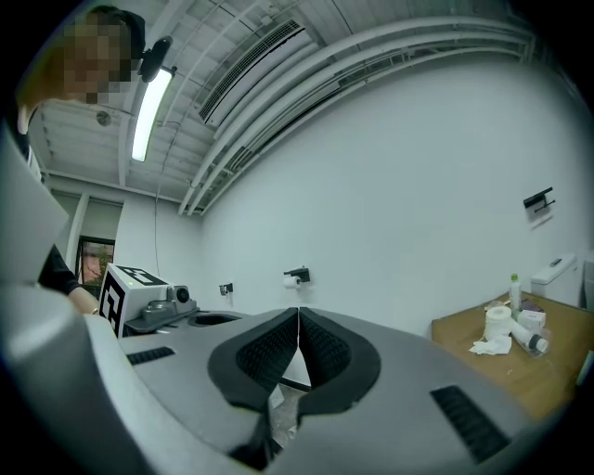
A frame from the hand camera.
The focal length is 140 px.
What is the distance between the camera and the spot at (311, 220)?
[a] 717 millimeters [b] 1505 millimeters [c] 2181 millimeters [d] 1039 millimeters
d
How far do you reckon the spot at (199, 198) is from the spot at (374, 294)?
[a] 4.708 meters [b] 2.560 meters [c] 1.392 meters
b
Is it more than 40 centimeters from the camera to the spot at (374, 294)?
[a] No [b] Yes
b
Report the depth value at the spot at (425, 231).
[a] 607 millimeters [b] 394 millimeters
a
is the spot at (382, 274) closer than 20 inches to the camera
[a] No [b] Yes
a
